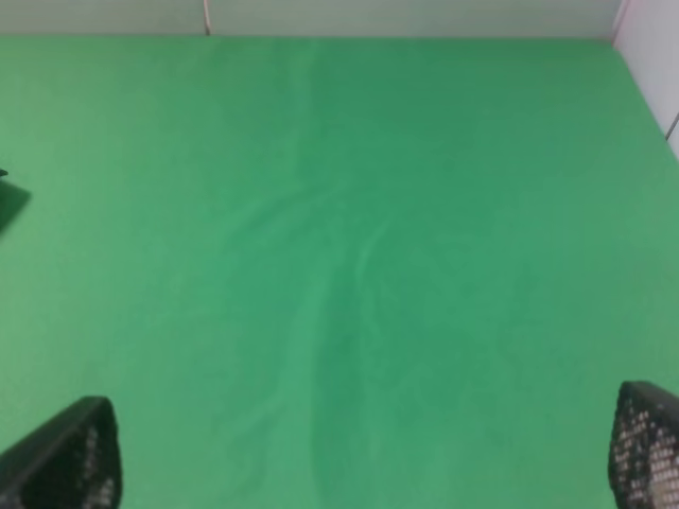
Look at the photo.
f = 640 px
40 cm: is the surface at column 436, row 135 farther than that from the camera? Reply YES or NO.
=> YES
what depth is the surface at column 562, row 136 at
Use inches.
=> Close to 22.6 in.
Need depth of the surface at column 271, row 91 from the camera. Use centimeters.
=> It's about 60.0 cm away.
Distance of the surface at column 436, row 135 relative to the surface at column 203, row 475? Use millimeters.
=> Straight line: 347 mm.
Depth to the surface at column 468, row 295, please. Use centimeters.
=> Around 46.0 cm.
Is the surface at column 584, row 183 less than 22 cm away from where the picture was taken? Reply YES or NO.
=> NO
